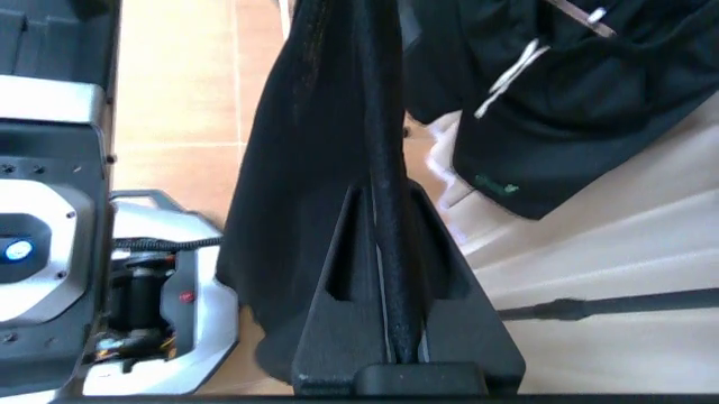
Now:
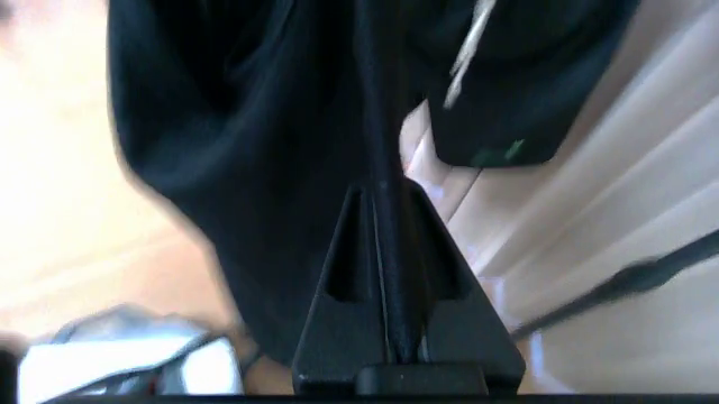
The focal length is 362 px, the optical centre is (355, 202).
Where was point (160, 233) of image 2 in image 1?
[201, 129]
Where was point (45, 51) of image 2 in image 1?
out of view
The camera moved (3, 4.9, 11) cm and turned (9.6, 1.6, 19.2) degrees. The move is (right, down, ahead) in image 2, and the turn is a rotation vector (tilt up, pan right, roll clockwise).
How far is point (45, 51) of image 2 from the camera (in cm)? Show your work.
Same point in image 1: out of view, so can't triangulate
Depth by eye ≈ 146.5 cm
